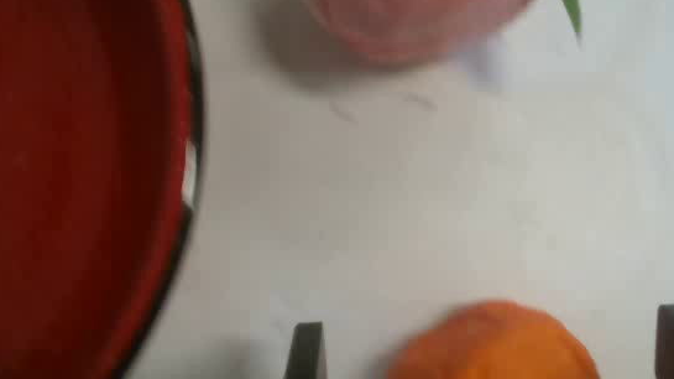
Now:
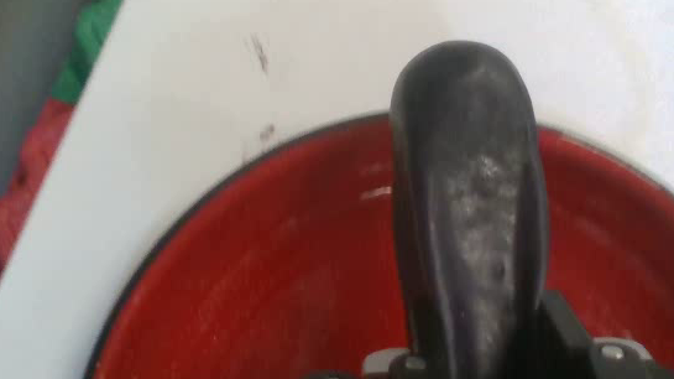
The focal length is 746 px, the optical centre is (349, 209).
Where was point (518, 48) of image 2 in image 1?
out of view
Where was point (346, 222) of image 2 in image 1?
out of view
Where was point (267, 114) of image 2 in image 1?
out of view
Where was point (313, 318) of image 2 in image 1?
out of view
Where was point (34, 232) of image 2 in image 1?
out of view
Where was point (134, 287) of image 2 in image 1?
out of view
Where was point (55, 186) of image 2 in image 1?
out of view
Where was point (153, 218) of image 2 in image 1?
out of view
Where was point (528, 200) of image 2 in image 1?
out of view
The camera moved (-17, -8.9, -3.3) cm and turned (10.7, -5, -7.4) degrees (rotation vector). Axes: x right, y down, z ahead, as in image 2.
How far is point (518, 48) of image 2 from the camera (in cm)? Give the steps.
In image 1: out of view, so can't triangulate
Estimated depth ≈ 31.1 cm
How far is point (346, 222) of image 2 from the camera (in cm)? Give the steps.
In image 1: out of view, so can't triangulate
Estimated depth ≈ 28.3 cm
